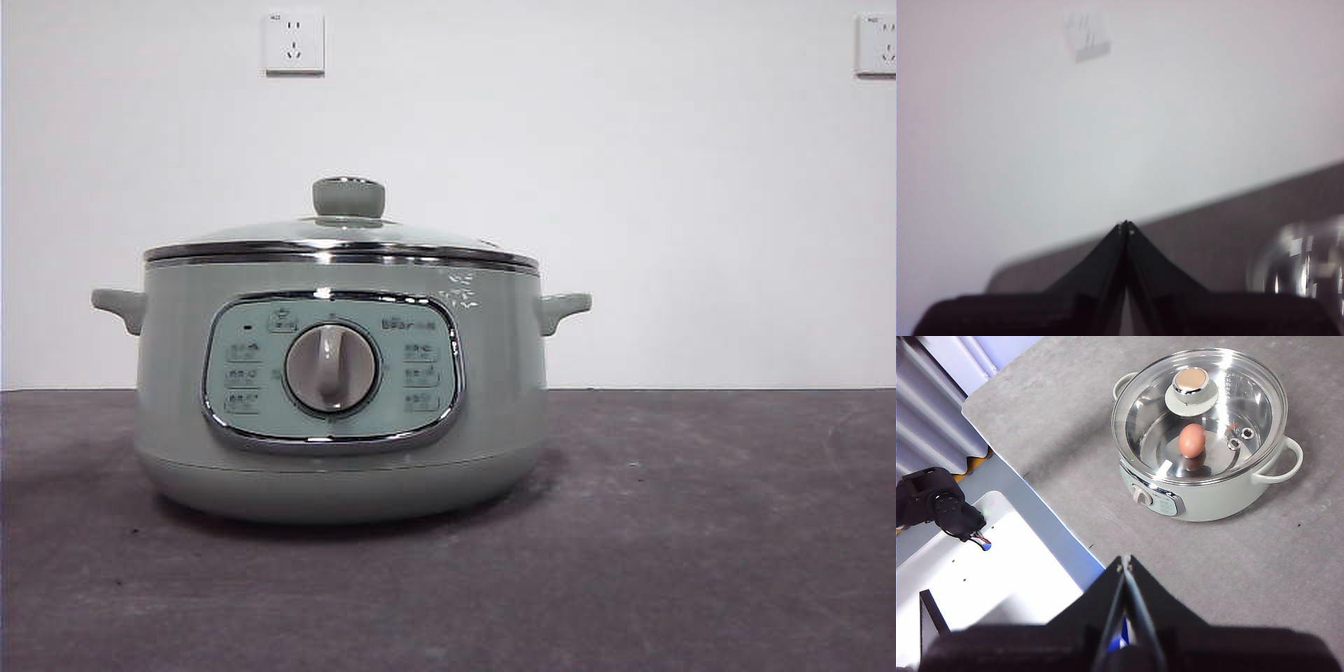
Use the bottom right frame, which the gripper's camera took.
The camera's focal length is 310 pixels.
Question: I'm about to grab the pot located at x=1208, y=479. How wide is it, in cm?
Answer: 22.8 cm

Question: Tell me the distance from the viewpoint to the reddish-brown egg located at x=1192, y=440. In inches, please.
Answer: 18.8 in

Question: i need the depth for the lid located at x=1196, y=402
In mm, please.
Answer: 405 mm

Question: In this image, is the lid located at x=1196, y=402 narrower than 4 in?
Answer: no

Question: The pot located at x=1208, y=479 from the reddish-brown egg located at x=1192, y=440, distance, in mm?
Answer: 108 mm

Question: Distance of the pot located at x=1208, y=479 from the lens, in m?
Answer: 0.392 m

